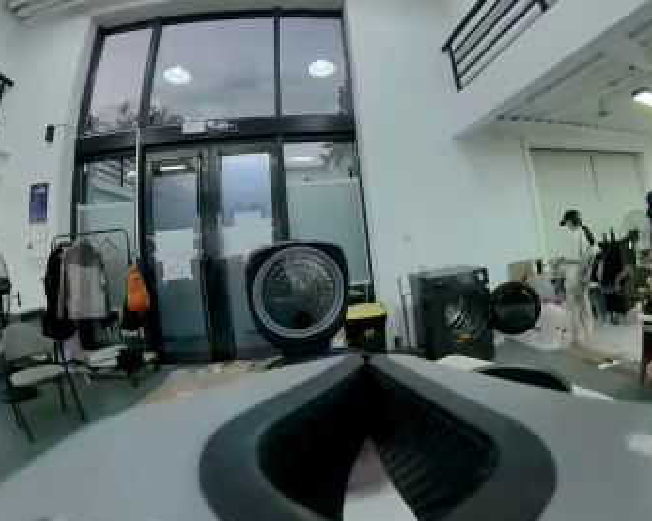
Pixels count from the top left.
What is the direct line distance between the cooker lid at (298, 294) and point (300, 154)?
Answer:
Approx. 2859 millimetres
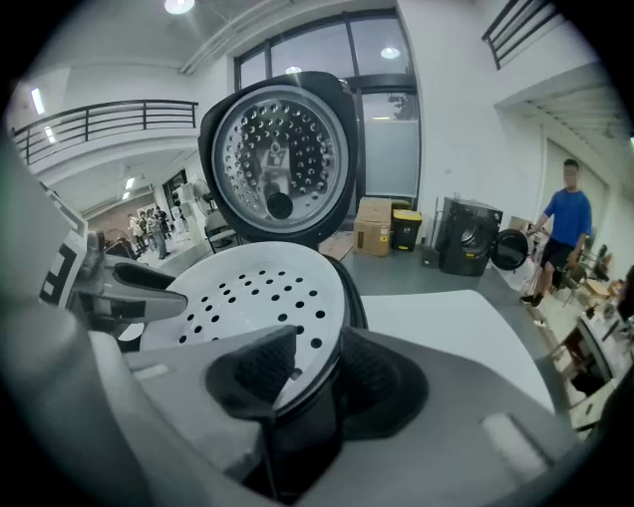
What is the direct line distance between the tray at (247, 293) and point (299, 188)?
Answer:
Approx. 169 millimetres
